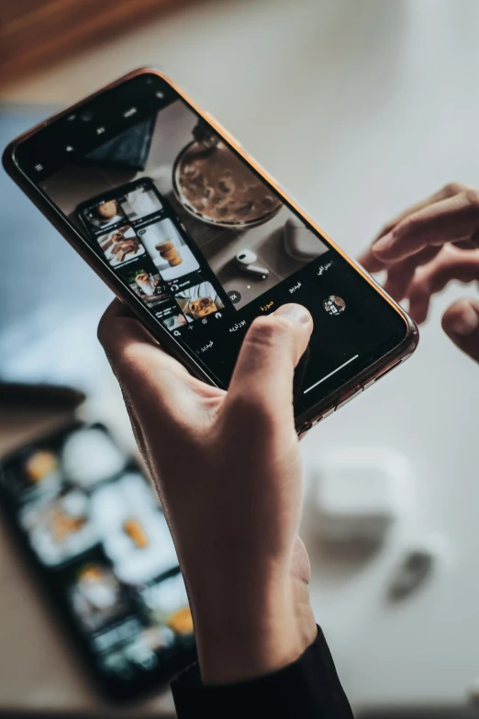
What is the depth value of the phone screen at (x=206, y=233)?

362 millimeters

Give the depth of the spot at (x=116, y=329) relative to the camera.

354 millimeters

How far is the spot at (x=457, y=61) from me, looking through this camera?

492 millimeters

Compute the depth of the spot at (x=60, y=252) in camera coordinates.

472 millimeters

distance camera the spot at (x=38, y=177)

360 millimeters

